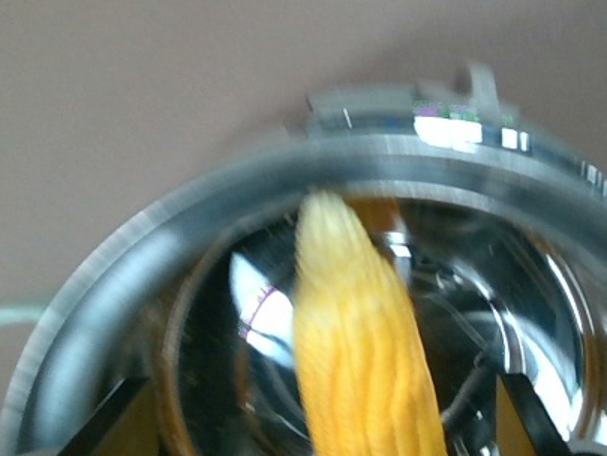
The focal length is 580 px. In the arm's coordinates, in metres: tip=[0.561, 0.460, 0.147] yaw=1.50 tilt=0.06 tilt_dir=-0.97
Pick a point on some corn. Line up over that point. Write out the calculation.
Corn: at (364, 380)
Spot straight below the gripper: (331, 375)
Gap right in the image ≈ 0.010 m
Gap up in the image ≈ -0.001 m
Image right, in the arm's axes = (cos(yaw), sin(yaw)) = (cos(1.50), sin(1.50)) = (0.071, 0.997)
Image up, in the arm's axes = (-sin(yaw), cos(yaw)) = (-0.997, 0.071)
Move = gap right × image right + gap up × image up = 0.010 × (0.071, 0.997) + (-0.001) × (-0.997, 0.071) = (0.002, 0.010) m
New position = tip + move = (0.561, 0.460) + (0.002, 0.010) = (0.563, 0.470) m
Distance to move = √(0.002² + 0.010²) = 0.010 m
Lined up to begin with (within 0.02 m)? 0.010 < 0.02, so yes
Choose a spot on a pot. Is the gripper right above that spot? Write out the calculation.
Pot: at (110, 260)
Spot straight below the gripper: (331, 375)
Gap right in the image ≈ -0.057 m
Gap up in the image ≈ 0.038 m
Image right, in the arm's axes = (cos(yaw), sin(yaw)) = (cos(1.50), sin(1.50)) = (0.071, 0.997)
Image up, in the arm's axes = (-sin(yaw), cos(yaw)) = (-0.997, 0.071)
Move = gap right × image right + gap up × image up = -0.057 × (0.071, 0.997) + 0.038 × (-0.997, 0.071) = (-0.042, -0.054) m
New position = tip + move = (0.561, 0.460) + (-0.042, -0.054) = (0.519, 0.406) m
Distance to move = √((-0.042)² + (-0.054)²) = 0.068 m
Lined up (within 0.02 m)? 0.068 ≥ 0.02, so no
